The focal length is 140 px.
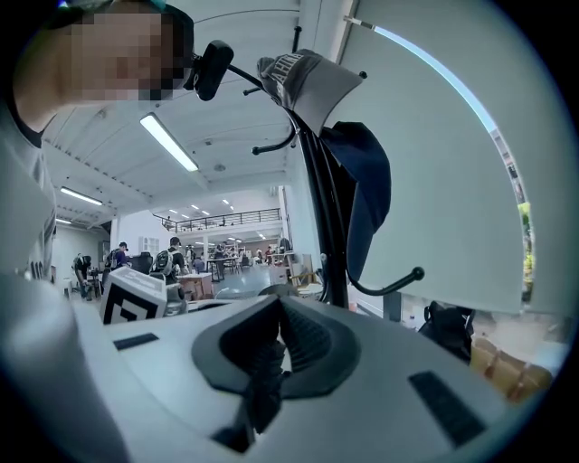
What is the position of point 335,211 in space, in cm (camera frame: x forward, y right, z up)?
(21.1, 8.2, 3.2)

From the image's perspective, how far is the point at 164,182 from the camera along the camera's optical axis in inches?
91.13

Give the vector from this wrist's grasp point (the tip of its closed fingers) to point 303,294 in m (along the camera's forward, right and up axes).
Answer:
(1.177, 0.202, -0.574)

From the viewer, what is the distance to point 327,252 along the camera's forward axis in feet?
0.653

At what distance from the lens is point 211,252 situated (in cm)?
340.9

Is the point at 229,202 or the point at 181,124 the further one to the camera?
the point at 229,202

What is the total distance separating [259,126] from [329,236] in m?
2.198

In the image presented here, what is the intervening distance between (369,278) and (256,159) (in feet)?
8.489

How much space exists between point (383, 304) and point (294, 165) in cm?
231.4

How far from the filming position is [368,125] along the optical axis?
0.707m

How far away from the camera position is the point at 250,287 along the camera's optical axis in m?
3.138

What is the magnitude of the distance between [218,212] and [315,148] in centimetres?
370.6

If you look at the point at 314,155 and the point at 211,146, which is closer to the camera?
the point at 314,155

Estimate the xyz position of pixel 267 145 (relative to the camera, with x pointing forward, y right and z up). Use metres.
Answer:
(2.112, -0.283, 1.476)

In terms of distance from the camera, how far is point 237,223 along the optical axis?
3.451 metres

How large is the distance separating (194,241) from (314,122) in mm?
4107

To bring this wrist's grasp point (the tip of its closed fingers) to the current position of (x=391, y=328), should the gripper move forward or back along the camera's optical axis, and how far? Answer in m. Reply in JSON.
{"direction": "back", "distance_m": 0.055}

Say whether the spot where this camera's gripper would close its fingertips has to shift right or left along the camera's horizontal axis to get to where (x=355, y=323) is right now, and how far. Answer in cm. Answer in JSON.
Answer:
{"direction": "right", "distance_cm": 4.6}

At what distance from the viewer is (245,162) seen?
244.2cm

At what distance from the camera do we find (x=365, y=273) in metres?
1.038

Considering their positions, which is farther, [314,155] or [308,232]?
[308,232]

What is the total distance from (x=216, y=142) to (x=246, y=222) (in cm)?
202.3

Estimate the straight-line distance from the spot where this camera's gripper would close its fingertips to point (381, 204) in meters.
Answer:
0.169

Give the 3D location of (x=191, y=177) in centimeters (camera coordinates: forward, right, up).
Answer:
(222.6, -176.1, 102.3)

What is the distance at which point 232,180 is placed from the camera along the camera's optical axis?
2828 mm

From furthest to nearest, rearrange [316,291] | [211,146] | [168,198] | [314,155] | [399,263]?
[168,198], [211,146], [316,291], [399,263], [314,155]

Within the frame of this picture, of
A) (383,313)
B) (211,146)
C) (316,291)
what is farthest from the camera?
(211,146)
